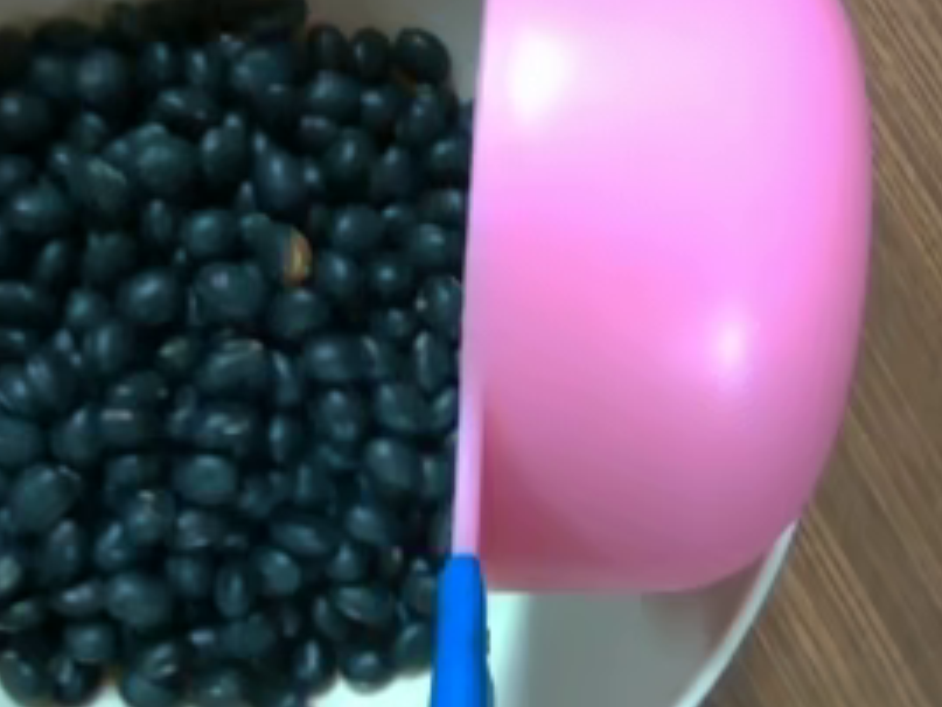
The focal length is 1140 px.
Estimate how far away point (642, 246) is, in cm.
10.1
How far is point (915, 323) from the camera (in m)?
0.264
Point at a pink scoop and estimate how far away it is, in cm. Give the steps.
Pixel: (670, 131)
Edge pixels: (471, 229), (866, 257)
Apparent size = sqrt((866 - 471)**2 + (257 - 229)**2) = 396 px
True size ~ 3.7 cm
Depth = focal length * true size / apparent size = 1140 * 3.7 / 396 = 10.7 cm
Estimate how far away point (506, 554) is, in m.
0.113
